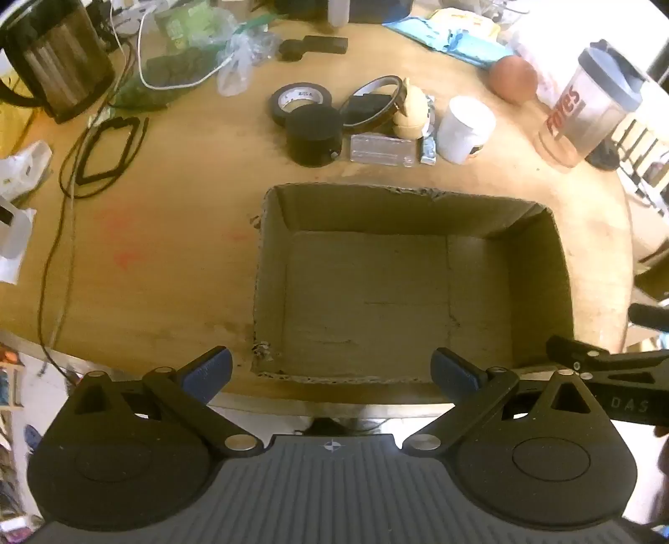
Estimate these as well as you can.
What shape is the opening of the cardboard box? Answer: Roughly rectangular
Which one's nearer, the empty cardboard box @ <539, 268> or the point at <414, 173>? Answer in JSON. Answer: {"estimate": "empty cardboard box @ <539, 268>"}
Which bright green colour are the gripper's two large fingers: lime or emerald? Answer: Black
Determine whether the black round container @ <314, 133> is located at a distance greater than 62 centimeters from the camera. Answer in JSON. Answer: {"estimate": false}
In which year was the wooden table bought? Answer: Unknown
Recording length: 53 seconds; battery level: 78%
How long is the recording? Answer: The recording is 53 seconds long.
